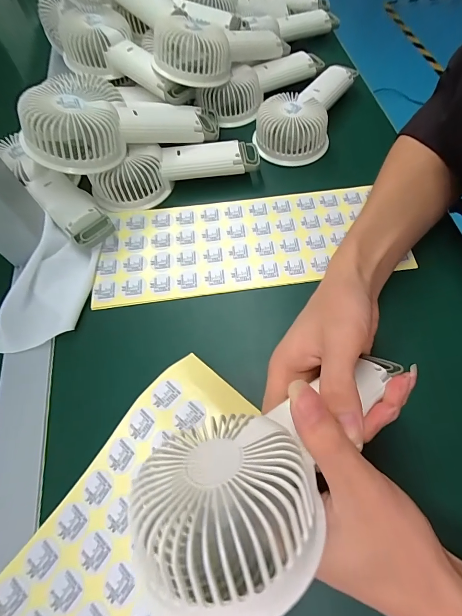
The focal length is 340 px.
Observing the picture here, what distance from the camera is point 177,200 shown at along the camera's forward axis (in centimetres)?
39.4

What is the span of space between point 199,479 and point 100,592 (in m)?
0.140

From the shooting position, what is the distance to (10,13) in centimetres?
139.0

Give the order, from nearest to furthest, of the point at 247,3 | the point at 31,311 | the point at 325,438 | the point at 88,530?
the point at 325,438 → the point at 88,530 → the point at 31,311 → the point at 247,3

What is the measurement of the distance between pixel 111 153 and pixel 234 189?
5.21 inches

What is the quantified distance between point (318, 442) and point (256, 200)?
0.277m

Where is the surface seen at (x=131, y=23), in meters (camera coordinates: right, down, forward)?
(-0.123, -0.364, 0.445)

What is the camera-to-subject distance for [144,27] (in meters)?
0.438

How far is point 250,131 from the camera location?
43.9cm

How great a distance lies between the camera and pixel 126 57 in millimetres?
407

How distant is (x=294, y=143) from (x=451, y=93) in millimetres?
163

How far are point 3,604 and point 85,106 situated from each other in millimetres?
381

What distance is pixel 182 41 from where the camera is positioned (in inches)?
14.47

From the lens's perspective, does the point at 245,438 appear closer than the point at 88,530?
Yes

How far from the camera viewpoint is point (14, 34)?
144.5cm

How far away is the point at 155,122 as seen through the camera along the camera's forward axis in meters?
0.354

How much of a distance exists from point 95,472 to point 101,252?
199 mm

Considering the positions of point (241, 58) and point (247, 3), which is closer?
point (241, 58)

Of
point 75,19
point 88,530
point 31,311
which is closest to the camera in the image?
point 88,530

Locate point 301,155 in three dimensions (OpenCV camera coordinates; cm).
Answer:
(8.4, -17.6, 38.4)

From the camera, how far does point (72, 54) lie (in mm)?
424

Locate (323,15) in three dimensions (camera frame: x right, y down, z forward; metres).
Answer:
(0.141, -0.437, 0.491)

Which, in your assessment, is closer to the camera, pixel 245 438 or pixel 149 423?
pixel 245 438
